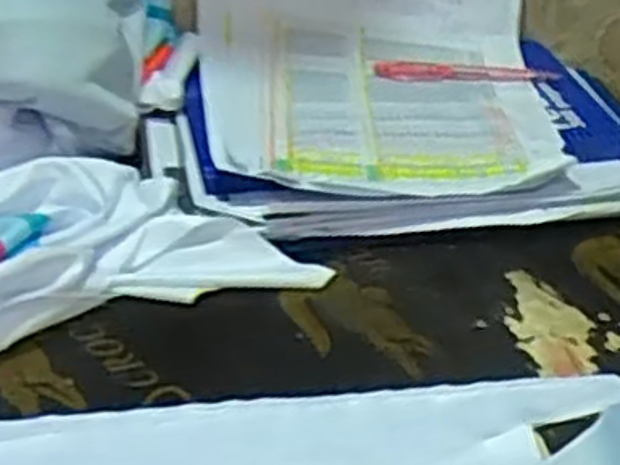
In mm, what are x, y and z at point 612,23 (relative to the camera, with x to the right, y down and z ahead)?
(249, -173, 802)

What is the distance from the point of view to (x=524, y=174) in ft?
1.979

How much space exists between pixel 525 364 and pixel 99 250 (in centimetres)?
22.6

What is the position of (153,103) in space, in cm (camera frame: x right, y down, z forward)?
(-9.8, -8.5, 68.8)

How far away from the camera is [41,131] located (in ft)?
1.953

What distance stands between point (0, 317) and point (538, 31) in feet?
1.574

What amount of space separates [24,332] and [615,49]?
0.527m

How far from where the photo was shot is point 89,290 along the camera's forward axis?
1.757 ft

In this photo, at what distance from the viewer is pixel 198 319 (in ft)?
1.742

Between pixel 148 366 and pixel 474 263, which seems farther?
pixel 474 263

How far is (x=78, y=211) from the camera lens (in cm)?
56.0

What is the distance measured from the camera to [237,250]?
566 mm

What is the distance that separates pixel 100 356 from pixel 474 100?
31.9cm

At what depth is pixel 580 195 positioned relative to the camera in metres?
0.617

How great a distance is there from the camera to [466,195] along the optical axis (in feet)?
1.945

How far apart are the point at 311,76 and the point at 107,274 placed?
24.0 cm

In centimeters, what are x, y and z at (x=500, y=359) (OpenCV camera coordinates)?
(9.5, 6.4, 50.0)

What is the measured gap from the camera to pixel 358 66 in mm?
726

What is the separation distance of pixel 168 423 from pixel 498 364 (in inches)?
6.15
